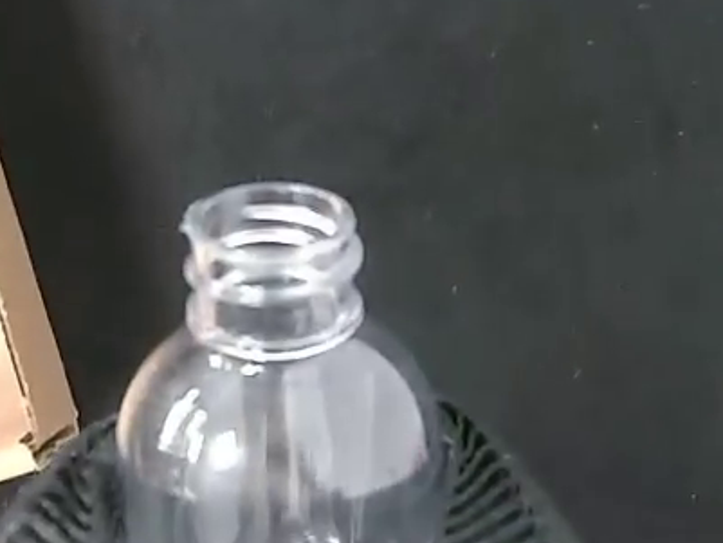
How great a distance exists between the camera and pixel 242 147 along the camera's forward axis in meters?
0.228

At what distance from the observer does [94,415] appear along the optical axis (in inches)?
8.67

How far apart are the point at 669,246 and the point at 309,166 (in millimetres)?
107

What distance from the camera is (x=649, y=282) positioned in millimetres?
243

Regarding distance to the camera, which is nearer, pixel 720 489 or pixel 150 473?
pixel 150 473

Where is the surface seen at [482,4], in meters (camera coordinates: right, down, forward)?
(0.034, -0.075, 0.238)

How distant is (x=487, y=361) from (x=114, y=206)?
11.4cm

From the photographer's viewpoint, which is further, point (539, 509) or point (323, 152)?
point (323, 152)

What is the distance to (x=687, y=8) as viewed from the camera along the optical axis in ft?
0.811

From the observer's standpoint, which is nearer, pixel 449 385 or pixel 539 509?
pixel 539 509

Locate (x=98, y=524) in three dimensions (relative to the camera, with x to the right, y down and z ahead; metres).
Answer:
(-0.033, 0.031, 0.098)

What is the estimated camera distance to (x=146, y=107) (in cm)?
22.5

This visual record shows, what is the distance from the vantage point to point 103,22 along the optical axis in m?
0.224

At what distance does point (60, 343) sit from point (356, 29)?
119mm

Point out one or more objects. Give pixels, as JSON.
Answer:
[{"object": "uncapped clear bottle", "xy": [273, 316]}]

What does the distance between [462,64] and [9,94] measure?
125 millimetres

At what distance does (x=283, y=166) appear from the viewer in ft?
0.752

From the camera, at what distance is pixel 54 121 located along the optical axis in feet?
0.727
